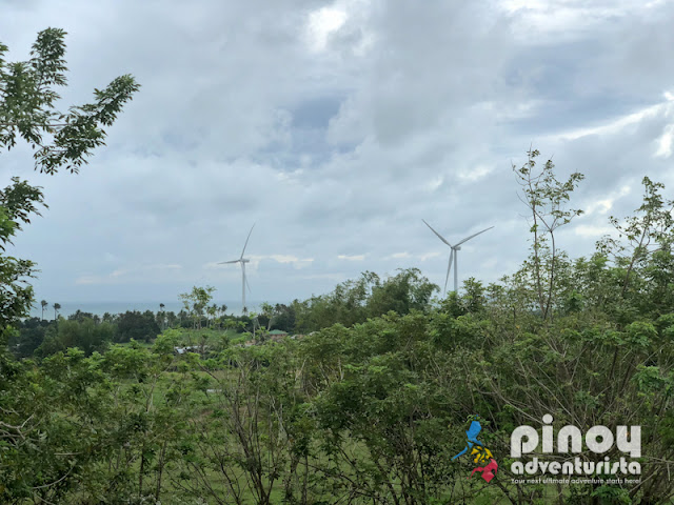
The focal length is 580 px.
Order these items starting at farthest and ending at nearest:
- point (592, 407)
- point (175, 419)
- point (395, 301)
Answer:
point (395, 301)
point (175, 419)
point (592, 407)

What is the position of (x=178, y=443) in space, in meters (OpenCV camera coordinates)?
(-2.19, 2.64, 8.00)

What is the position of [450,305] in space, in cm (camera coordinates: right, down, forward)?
(168, 79, 861)

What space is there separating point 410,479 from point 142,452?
3.59 m

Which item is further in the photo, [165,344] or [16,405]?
[165,344]

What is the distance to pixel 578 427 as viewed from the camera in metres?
6.85

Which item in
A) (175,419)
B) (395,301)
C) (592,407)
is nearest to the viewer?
(592,407)

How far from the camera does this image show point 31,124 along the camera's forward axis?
7.78m

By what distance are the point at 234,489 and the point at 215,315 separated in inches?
104

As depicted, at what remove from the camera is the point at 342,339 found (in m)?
9.52

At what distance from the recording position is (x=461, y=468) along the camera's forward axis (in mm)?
7871

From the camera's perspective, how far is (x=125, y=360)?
782 centimetres

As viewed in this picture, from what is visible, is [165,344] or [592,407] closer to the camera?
[592,407]

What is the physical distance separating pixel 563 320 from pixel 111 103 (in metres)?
7.17

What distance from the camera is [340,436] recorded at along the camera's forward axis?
773cm

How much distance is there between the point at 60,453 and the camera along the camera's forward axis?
611 centimetres

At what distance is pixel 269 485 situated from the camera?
8.55m

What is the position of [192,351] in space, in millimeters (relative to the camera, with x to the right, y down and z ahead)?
(-2059, 1415, 8242)

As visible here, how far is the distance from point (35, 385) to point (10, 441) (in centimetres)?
70

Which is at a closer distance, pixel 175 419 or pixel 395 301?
pixel 175 419

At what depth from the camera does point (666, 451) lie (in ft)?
21.9

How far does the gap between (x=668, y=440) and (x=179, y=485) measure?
651 centimetres

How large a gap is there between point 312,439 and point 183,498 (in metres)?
1.96
